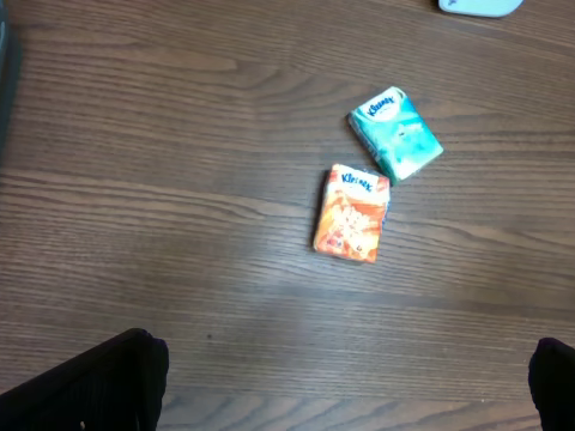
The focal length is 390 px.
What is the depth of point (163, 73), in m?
0.33
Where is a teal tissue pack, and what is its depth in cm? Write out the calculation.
Location: (387, 123)
Opposite edges: (371, 100), (418, 169)
Span in the image = √((418 − 371)² + (169 − 100)²) = 83 px
Actual span ≈ 7.3 cm
Distance = focal length × actual span / span in the image = 390 × 7.3 / 83 = 34.3 cm
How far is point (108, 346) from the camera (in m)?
0.08
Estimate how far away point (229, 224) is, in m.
0.33
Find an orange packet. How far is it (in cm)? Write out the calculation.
Location: (356, 201)
Opposite edges: (343, 256), (362, 171)
Span in the image = √((362 − 343)² + (256 − 171)²) = 87 px
Actual span ≈ 7.3 cm
Distance = focal length × actual span / span in the image = 390 × 7.3 / 87 = 32.7 cm
